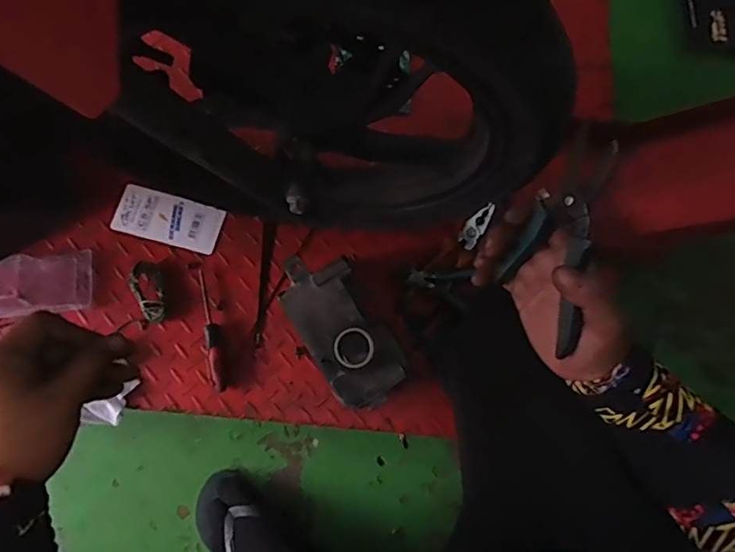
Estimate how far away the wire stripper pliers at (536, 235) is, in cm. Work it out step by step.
Opposite edges: (611, 141), (567, 356)
Real size across the view ≈ 15.8 cm
Size in the image = √((611 - 567)² + (356 - 141)²) = 219 px
Focal length ≈ 550 px
Depth = focal length · real size / size in the image = 550 · 15.8 / 219 = 39.7 cm
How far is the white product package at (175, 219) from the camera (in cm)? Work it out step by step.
Opposite edges: (118, 205), (219, 233)
Real size across the view ≈ 14.7 cm
Size in the image = √((219 - 118)² + (233 - 205)²) = 105 px
Depth = focal length · real size / size in the image = 550 · 14.7 / 105 = 77.0 cm
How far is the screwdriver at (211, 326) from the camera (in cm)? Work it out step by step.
Opposite edges: (203, 271), (219, 391)
Real size across the view ≈ 15.9 cm
Size in the image = √((219 - 203)² + (391 - 271)²) = 121 px
Depth = focal length · real size / size in the image = 550 · 15.9 / 121 = 72.3 cm
